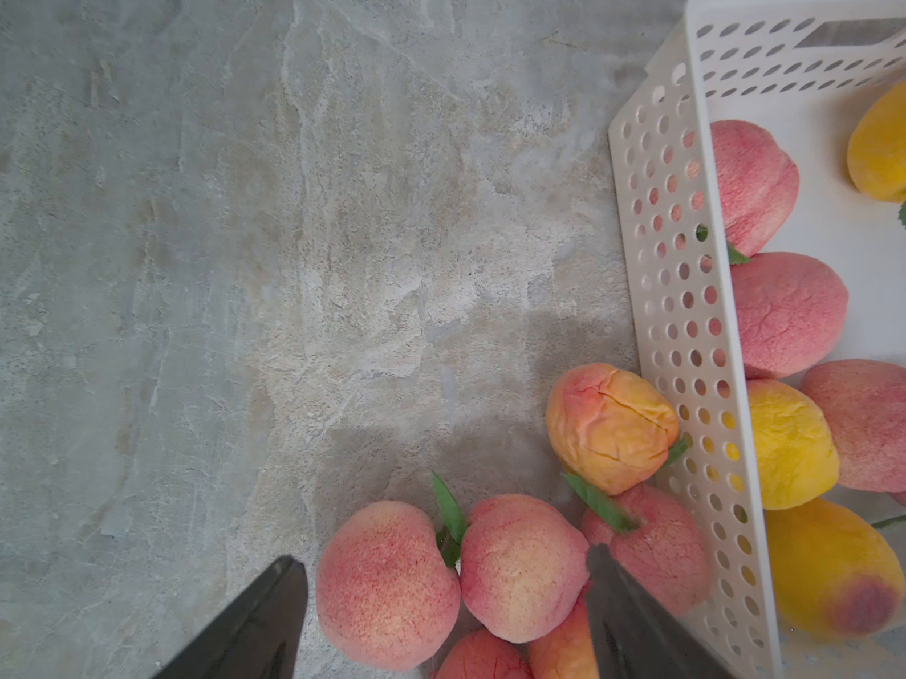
**Looking from the camera, where would a wedge on the orange-yellow peach near x=385, y=582 stop it from drifting sideways into the orange-pink peach near x=522, y=554, right or left?**
right

**Facing the camera, which way do I nudge the orange-yellow peach near x=385, y=582 so it gets nearer the orange peach near x=659, y=552, my right or left?**
left

**Which side of the orange peach near x=659, y=552, left or right, should a spoon go if it must sit between the orange peach near x=659, y=552 and the orange-pink peach near x=522, y=554 in the picture?**
left

